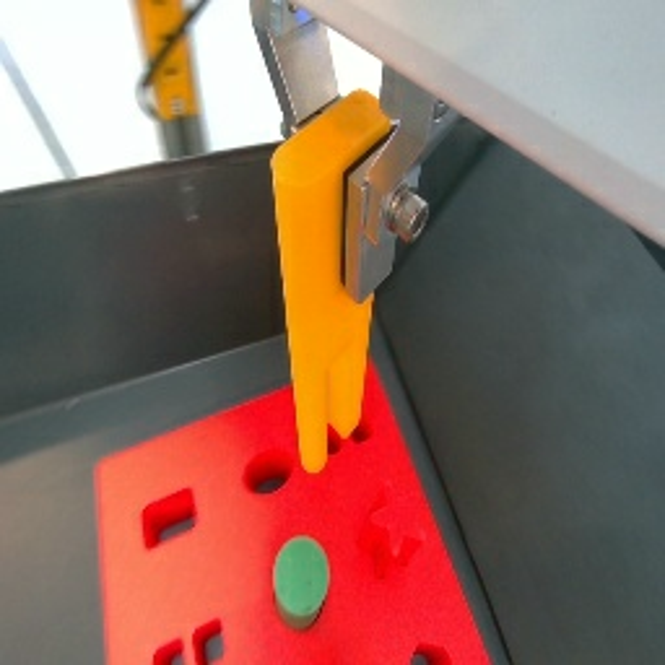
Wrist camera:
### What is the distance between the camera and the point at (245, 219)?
~0.351 m.

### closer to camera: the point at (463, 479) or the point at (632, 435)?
The point at (632, 435).

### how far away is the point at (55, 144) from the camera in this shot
~0.391 m.

